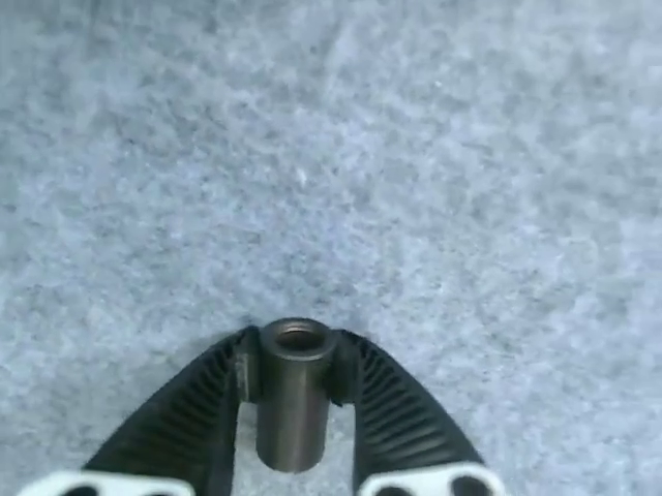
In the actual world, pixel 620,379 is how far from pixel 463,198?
~7.0 centimetres.
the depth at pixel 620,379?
~12.4 centimetres.
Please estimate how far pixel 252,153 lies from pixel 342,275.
~3.4 centimetres.
